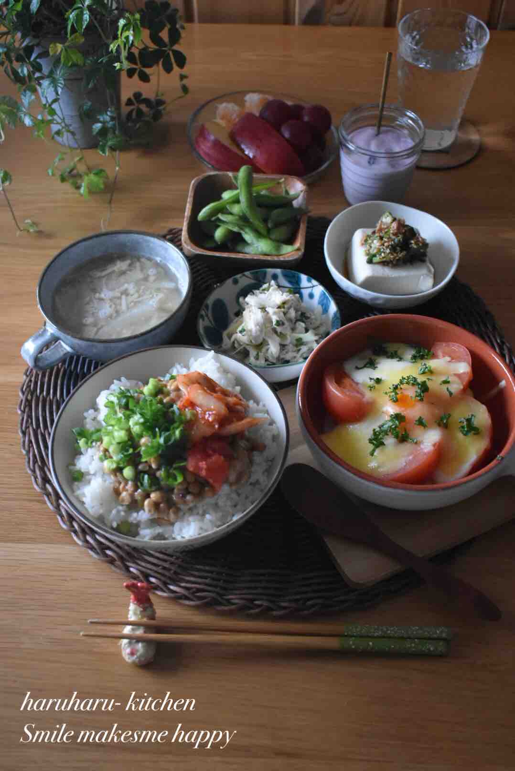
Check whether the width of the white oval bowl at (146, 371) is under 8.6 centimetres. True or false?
False
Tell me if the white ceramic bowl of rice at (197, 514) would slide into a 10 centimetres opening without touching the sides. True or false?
False
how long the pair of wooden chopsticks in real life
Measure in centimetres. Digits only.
22.0
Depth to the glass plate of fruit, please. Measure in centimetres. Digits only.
87.2
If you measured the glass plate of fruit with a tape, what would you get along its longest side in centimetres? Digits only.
13.6
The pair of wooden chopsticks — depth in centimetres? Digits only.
58.7
